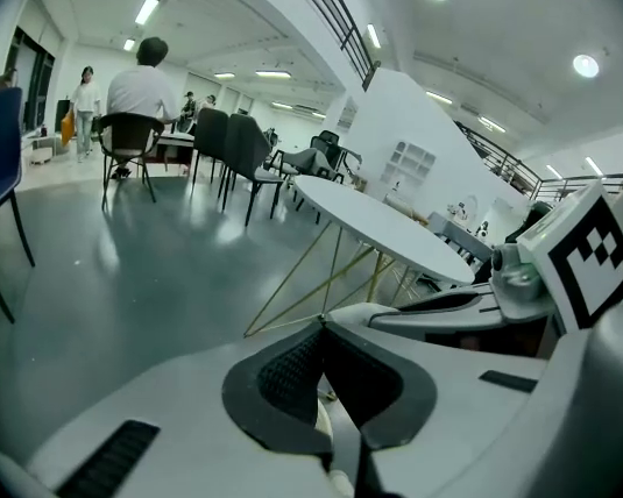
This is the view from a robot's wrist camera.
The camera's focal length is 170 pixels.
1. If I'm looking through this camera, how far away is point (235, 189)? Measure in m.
Its depth is about 2.09 metres.
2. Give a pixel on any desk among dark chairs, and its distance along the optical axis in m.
(235, 151), 1.17 metres
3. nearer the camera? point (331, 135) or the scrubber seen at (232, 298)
I can't answer that: there isn't a scrubber in the photo.
